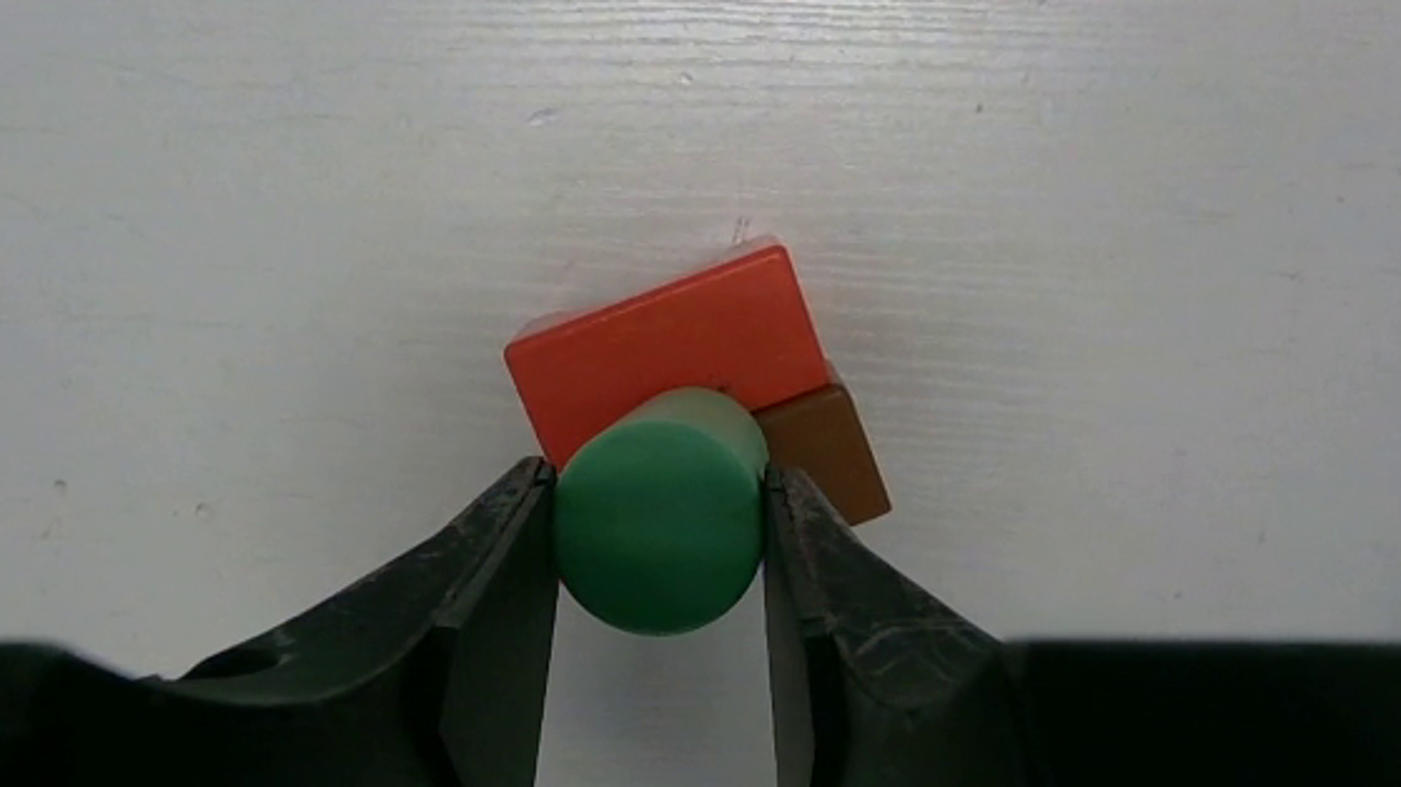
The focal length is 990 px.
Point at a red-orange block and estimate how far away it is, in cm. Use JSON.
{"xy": [730, 329], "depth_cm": 19.3}
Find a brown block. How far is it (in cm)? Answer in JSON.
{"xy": [813, 429], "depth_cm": 19.7}
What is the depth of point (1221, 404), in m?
0.226
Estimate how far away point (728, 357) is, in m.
0.194
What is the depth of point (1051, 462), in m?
0.229
